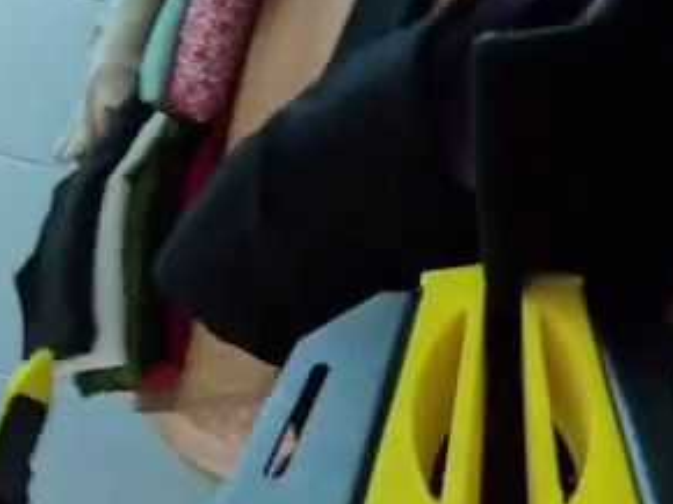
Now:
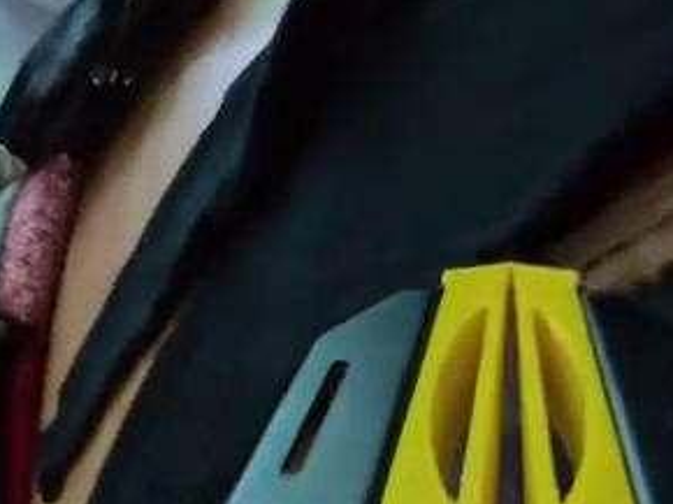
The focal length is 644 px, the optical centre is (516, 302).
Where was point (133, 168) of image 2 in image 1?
out of view
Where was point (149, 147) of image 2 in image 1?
out of view
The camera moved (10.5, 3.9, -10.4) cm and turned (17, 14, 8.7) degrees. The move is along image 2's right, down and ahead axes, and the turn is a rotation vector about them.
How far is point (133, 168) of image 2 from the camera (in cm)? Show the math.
In image 1: out of view, so can't triangulate
Depth: about 87.1 cm
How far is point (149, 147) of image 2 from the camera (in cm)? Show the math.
In image 1: out of view, so can't triangulate
Depth: about 83.9 cm
